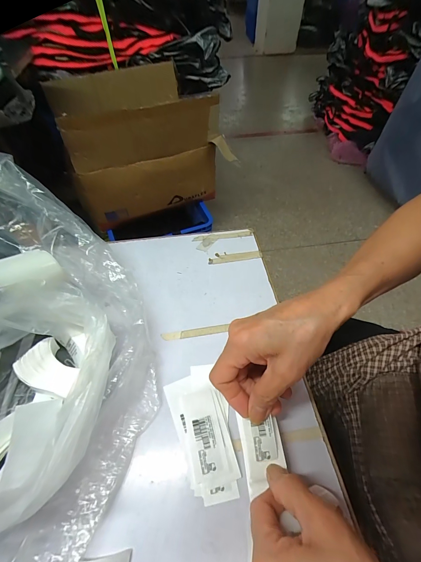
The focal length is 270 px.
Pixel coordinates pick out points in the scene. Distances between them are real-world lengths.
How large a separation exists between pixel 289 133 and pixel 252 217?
94.4 centimetres

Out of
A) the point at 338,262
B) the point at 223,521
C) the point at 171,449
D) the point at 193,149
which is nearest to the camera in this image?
the point at 223,521

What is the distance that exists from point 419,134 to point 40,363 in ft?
5.861

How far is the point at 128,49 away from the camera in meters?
1.084

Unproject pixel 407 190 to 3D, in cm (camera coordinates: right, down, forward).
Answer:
(105.8, -48.8, 145.0)

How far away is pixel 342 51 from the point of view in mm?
1925

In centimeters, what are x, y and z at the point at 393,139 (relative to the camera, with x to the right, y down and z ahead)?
(98.0, -75.9, 144.7)

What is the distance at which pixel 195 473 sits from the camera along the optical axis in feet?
0.765

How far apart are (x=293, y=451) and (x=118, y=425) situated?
16.1cm

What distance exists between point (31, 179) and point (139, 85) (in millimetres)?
914

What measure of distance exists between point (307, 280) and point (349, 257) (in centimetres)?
26.9

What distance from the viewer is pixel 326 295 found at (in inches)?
8.78

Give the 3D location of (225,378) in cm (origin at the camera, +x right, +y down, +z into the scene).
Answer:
(1.2, 7.9, 21.9)

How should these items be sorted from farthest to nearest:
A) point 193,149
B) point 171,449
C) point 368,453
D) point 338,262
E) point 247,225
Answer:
point 247,225, point 338,262, point 193,149, point 368,453, point 171,449

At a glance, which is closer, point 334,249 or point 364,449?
point 364,449

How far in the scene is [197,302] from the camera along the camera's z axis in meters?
0.340

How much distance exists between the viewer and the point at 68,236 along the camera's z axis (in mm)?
328

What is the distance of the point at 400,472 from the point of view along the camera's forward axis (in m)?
0.287

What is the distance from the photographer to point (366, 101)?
1.786 m

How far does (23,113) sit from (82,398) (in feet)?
2.892

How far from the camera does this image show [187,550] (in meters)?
0.207

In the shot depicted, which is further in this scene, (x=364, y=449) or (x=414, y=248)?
(x=364, y=449)

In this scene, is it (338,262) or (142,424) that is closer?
(142,424)
